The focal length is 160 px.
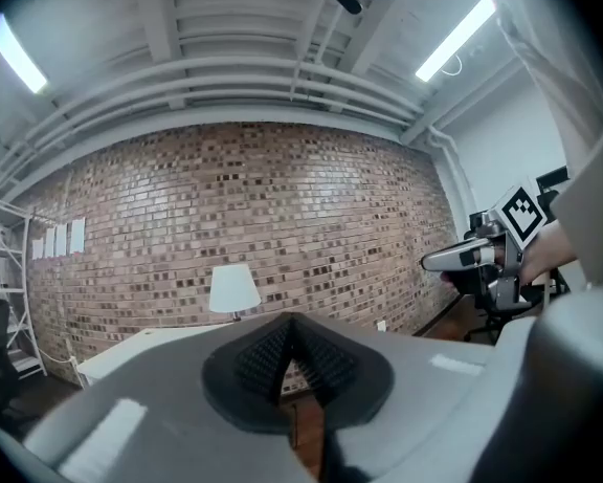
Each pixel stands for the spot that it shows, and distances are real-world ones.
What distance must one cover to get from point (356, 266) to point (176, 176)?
1588 mm

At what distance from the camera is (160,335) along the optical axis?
0.650m

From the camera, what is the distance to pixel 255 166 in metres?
1.137

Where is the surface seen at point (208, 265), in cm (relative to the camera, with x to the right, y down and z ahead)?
(-60.3, 16.2, 92.8)

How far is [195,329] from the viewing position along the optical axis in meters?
0.795

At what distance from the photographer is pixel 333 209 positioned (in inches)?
50.65

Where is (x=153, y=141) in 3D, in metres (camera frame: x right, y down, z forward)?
(-1.268, -0.862, 0.881)

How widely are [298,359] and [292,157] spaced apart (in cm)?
140.6

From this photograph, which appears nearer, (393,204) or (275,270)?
(275,270)

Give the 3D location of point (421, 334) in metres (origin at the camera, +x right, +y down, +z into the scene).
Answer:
(1.356, 1.047, 1.417)

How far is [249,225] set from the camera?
1.052m

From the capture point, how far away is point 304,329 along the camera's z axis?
0.093 m

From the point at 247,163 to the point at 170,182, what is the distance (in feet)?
2.028

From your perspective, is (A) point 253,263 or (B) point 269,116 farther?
(B) point 269,116

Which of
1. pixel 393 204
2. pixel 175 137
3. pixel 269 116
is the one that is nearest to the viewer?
pixel 175 137

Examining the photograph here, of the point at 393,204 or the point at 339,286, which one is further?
the point at 393,204

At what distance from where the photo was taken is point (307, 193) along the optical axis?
123.4cm

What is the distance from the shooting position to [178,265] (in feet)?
2.825

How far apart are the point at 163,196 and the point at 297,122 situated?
138.3 cm

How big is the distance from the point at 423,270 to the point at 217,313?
6.657 ft

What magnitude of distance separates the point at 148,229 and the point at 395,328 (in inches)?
87.38

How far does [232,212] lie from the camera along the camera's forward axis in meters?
1.028

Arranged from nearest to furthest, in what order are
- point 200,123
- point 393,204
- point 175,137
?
point 175,137
point 200,123
point 393,204
